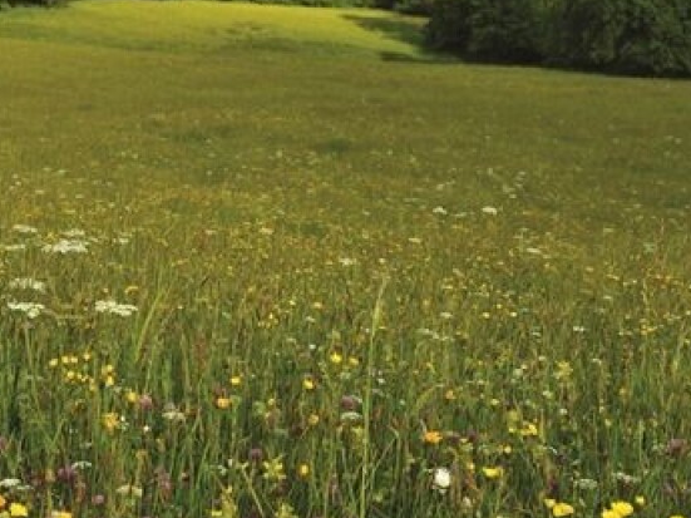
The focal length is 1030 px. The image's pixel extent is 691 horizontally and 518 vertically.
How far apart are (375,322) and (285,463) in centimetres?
76

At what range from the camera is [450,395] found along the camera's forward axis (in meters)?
4.41

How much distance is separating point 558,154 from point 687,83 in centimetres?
4423

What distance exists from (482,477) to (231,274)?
17.6ft

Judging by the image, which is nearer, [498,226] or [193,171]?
[498,226]

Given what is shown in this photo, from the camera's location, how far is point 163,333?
17.8ft

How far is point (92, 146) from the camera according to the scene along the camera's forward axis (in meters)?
33.5

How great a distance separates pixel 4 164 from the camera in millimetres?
27563

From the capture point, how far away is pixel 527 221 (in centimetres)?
2172

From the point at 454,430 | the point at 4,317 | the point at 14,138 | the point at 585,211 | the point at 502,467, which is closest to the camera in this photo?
the point at 502,467

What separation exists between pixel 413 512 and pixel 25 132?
36.2 meters

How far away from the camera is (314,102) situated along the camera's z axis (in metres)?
51.0

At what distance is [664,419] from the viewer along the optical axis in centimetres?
436

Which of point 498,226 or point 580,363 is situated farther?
point 498,226

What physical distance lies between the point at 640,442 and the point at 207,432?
64.5 inches

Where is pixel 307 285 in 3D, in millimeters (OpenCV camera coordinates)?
(-305, 213, 8328)

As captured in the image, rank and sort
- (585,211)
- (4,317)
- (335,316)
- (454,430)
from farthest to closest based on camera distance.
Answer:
(585,211)
(335,316)
(4,317)
(454,430)

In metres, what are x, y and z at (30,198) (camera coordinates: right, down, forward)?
(-5.54, -1.06, 18.05)

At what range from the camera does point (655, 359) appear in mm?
5669

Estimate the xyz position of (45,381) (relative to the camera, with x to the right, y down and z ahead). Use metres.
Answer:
(-1.27, 0.52, 4.36)

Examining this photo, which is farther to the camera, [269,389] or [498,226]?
[498,226]

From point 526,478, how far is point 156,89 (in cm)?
5438

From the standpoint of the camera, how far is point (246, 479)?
3.23 m
